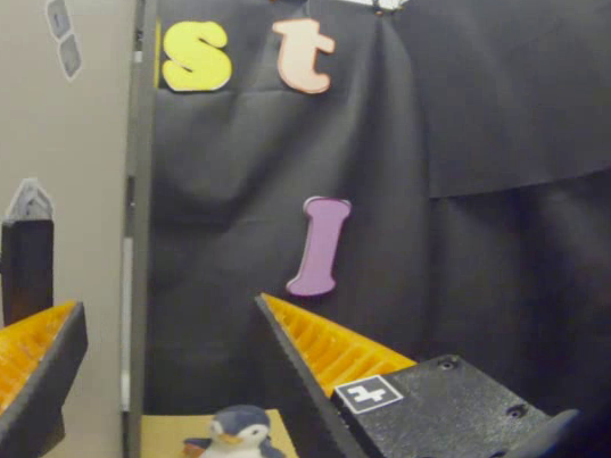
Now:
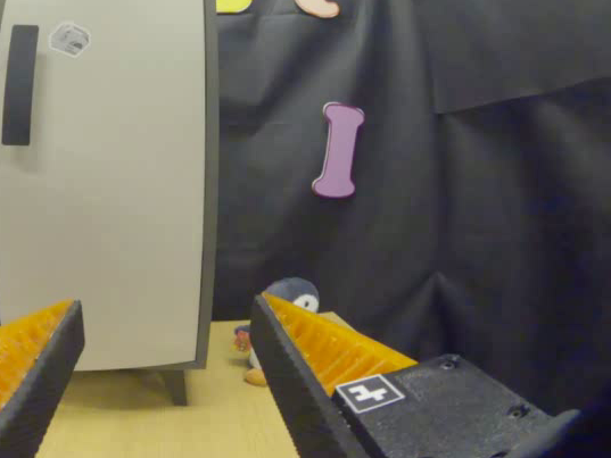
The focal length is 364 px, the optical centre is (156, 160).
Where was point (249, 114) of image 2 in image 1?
[220, 210]
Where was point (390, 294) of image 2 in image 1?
hidden
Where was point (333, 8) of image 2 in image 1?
[323, 81]
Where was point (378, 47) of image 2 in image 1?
[371, 126]
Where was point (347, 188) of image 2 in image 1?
[326, 285]
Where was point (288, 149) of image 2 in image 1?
[262, 248]
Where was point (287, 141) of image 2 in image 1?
[261, 239]
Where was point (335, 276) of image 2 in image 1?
hidden
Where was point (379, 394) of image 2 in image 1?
on the gripper
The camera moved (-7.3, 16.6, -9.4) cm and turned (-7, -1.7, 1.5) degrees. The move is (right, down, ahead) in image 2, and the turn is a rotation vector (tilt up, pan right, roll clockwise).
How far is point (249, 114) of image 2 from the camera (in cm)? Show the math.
Same point in image 1: (220, 210)
Lens distortion: too large to triangulate
Estimated depth ≈ 94.1 cm
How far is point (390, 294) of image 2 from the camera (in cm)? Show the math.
Same point in image 1: hidden, so can't triangulate
Estimated depth ≈ 89.4 cm
